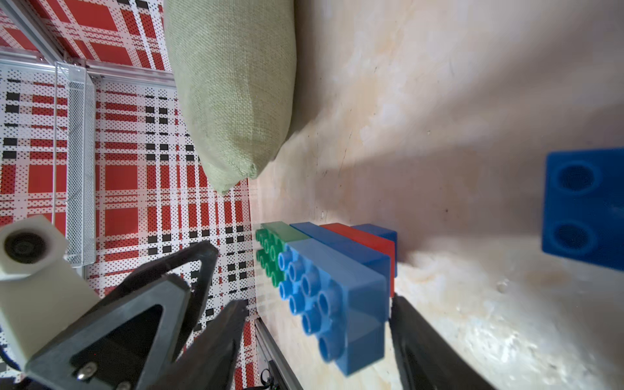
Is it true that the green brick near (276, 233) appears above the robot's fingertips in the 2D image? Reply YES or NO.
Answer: YES.
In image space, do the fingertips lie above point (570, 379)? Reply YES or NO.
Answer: YES.
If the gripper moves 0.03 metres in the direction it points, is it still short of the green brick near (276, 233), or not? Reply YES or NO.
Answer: YES.
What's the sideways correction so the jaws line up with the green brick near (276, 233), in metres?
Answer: Left: 0.026 metres.
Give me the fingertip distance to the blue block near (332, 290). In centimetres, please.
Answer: 2.1 centimetres.
